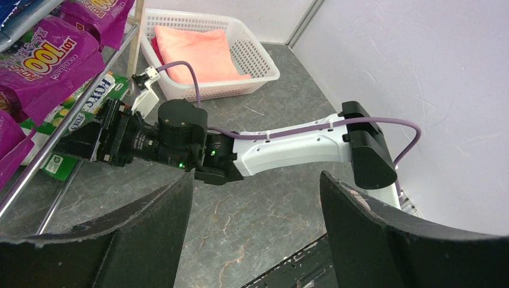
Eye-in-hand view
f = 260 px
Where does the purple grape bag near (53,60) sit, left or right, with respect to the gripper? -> left
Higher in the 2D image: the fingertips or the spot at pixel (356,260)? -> the fingertips
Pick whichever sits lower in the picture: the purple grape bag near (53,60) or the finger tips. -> the finger tips
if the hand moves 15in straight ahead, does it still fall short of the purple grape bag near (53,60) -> no
